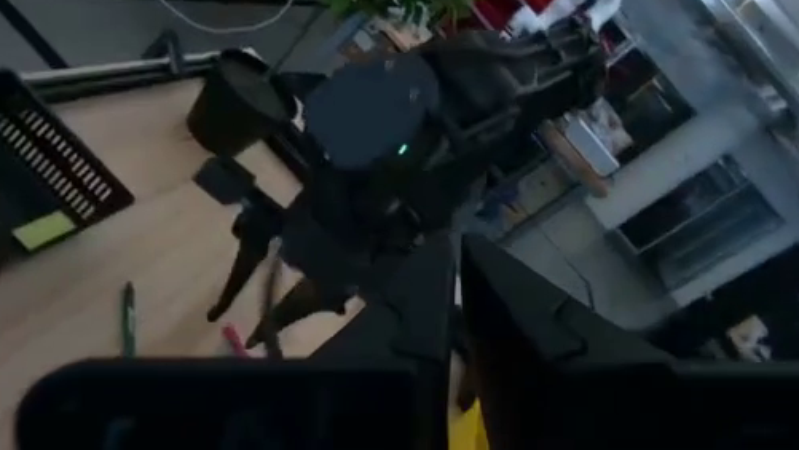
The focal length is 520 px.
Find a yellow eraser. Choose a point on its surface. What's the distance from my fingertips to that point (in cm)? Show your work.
Where the fingertips would meet: at (461, 259), depth ≈ 11.0 cm
Yellow eraser: at (53, 225), depth ≈ 41.7 cm
Forward = object depth − fingertip depth = 41.7 − 11.0 = 30.7 cm
Right of the fingertips ≈ -30.3 cm
Down from the fingertips ≈ 2.7 cm
Total distance = √(forward² + right² + down²) = √(30.7² + (-30.3)² + 2.7²) = 43.2 cm
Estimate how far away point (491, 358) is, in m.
0.080
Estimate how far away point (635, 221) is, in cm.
451.3
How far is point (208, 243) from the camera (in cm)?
54.8
